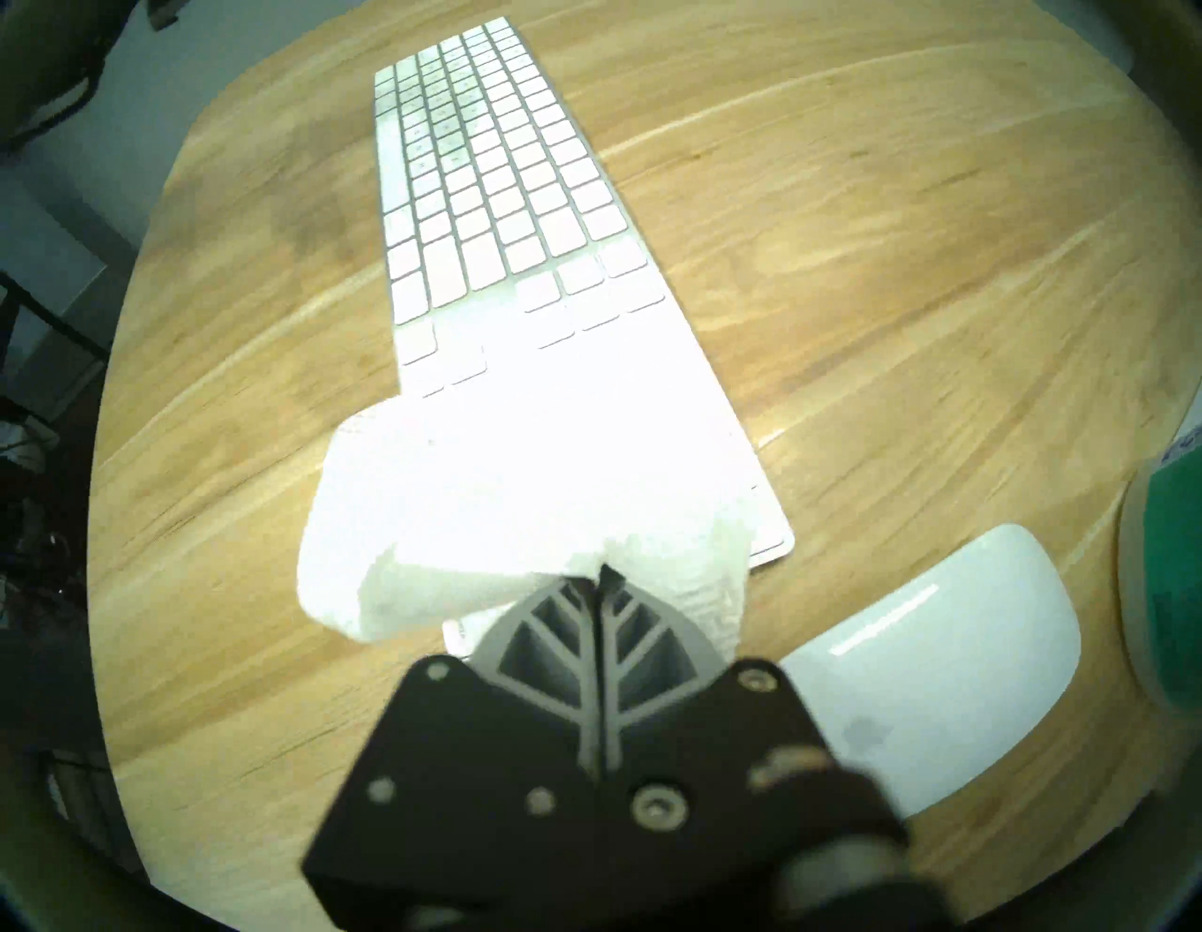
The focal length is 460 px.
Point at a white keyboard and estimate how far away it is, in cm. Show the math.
Position in the image: (519, 257)
Edges: (423, 396), (658, 271)
Size in pixels = √((658 - 423)² + (396 - 271)²) = 266 px
Actual size ≈ 10.6 cm
Depth = focal length × actual size / size in pixels = 460 × 10.6 / 266 = 18.3 cm
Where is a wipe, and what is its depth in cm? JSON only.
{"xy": [465, 496], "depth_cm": 14.1}
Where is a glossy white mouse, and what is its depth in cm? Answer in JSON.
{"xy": [932, 681], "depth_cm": 10.8}
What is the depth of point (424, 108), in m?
0.260
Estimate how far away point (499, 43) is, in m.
0.274
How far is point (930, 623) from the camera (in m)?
0.114
